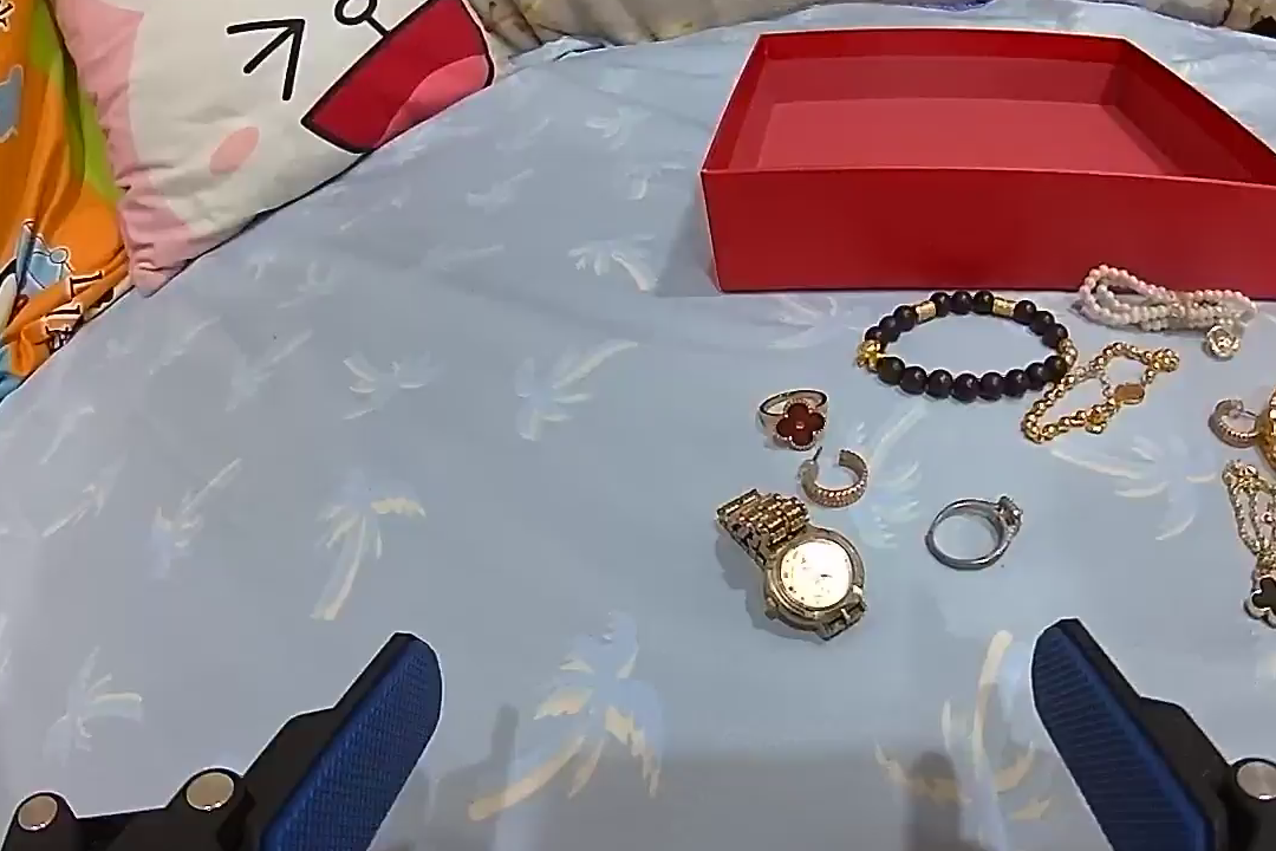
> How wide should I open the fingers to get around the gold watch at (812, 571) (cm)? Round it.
Maybe 2 centimetres.
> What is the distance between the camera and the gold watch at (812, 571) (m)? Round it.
The camera is 0.16 metres from the gold watch at (812, 571).
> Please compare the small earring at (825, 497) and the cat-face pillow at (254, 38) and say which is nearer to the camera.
That would be the small earring.
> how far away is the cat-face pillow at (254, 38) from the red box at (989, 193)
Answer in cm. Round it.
Close to 51 centimetres.
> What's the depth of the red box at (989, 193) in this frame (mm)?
230 millimetres, roughly.
